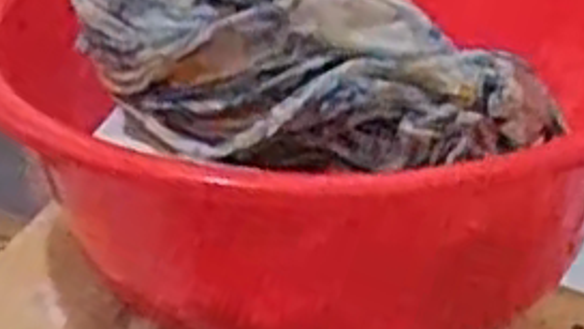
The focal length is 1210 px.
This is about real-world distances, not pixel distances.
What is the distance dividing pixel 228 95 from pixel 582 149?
148 millimetres

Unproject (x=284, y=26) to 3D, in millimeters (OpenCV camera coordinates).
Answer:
(-3, -55, 483)

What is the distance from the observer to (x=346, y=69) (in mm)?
480

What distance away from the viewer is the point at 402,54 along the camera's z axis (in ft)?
1.61

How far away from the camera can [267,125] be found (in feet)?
1.59

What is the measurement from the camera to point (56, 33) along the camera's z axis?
0.57 m

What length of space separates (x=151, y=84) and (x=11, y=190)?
1700 millimetres

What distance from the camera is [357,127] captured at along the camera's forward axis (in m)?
0.48

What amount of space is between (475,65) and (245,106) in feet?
0.32

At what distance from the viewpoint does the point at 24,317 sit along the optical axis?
549 millimetres

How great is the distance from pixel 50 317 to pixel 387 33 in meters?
0.19

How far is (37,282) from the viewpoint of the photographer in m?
0.56

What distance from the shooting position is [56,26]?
56.8cm

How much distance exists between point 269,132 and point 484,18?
0.859 ft

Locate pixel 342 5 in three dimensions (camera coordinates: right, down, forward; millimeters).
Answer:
(21, -66, 500)

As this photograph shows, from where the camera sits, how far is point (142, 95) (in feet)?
1.68

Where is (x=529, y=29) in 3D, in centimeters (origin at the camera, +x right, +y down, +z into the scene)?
(13.7, -7.8, 69.0)
